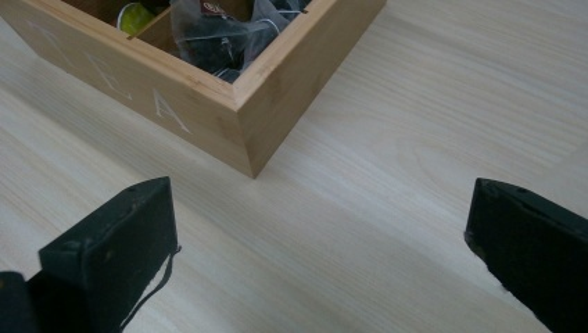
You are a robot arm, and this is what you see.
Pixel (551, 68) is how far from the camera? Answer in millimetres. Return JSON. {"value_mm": 258}
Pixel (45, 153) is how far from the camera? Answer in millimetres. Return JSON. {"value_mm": 214}
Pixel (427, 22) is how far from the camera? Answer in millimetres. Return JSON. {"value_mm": 285}
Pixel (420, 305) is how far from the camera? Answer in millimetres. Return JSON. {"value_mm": 169}
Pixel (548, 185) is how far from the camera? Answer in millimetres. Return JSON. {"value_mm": 205}
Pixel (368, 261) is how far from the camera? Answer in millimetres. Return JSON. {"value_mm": 180}
